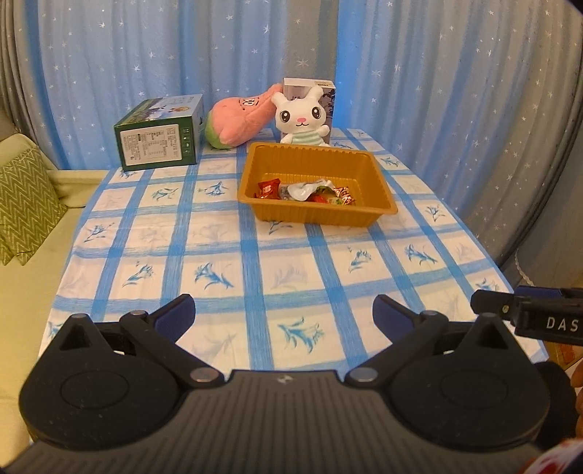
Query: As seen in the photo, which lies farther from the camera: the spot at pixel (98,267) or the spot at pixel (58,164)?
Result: spot at pixel (58,164)
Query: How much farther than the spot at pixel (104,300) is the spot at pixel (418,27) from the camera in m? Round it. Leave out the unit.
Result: 0.29
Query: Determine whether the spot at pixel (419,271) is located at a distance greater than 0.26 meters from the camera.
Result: yes
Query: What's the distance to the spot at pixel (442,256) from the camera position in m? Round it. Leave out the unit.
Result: 0.44
